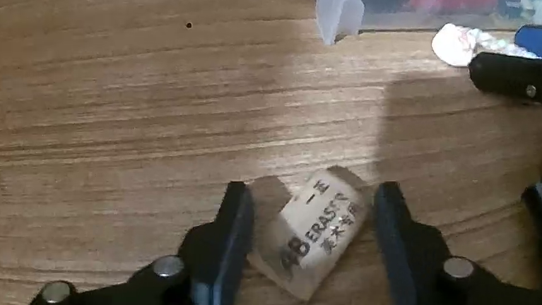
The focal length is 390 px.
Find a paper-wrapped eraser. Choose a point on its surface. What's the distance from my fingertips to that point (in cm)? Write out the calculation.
Where the fingertips would meet: at (312, 198), depth ≈ 13.1 cm
Paper-wrapped eraser: at (315, 241), depth ≈ 12.1 cm
Forward = object depth - fingertip depth = 12.1 - 13.1 = -1.0 cm
Right of the fingertips ≈ 0.1 cm
Down from the fingertips ≈ 1.2 cm
Distance = √(forward² + right² + down²) = √((-1.0)² + 0.1² + 1.2²) = 1.6 cm
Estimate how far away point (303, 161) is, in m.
0.143
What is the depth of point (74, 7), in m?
0.180
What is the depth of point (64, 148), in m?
0.132
